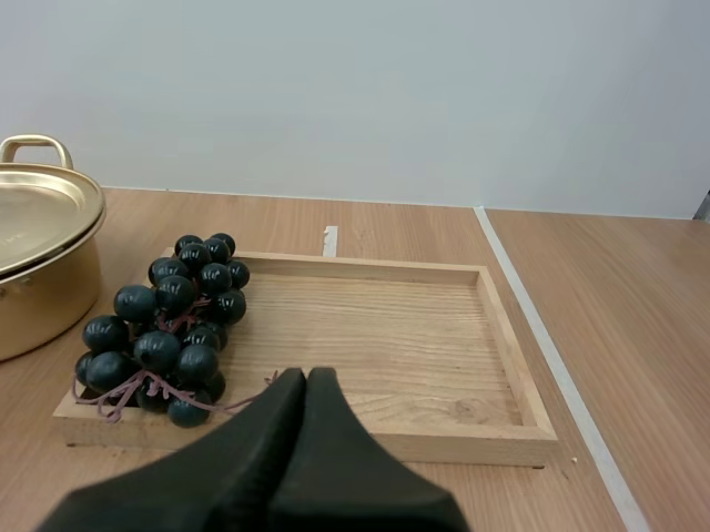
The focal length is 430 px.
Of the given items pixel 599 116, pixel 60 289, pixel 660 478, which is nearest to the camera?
pixel 660 478

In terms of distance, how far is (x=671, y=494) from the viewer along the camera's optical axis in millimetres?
228

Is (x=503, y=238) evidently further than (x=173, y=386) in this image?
Yes

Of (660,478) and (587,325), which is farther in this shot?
(587,325)

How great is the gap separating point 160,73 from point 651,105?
1.583 ft

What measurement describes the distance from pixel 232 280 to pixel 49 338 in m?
0.128

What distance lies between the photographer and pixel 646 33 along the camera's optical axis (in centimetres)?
38.7

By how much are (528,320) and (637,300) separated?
0.112 meters

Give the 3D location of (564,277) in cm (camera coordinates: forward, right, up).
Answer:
(38.8, 18.7, -0.7)

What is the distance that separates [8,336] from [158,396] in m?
0.126

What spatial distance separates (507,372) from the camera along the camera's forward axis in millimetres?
278

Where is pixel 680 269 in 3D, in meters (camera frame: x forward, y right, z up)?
(0.411, 0.312, 0.001)

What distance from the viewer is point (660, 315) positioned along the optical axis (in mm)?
352

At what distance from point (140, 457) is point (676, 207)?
0.578 m

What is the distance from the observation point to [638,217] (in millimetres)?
498

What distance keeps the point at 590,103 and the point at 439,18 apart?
175mm

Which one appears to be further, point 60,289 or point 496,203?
point 496,203

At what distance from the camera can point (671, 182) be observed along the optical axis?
1.553 feet

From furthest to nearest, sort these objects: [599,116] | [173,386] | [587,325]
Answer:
1. [599,116]
2. [587,325]
3. [173,386]

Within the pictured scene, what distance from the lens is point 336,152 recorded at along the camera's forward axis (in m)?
0.454

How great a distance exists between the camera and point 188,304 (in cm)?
24.6

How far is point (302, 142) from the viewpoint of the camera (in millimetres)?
448

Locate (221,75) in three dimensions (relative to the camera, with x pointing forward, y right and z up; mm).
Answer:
(408, -130, 186)
